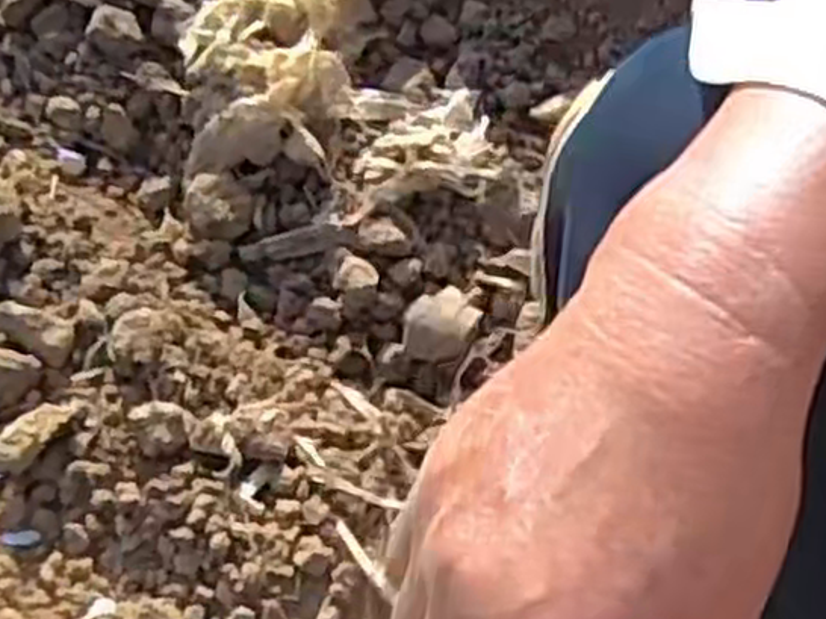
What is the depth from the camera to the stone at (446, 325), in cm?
71.2
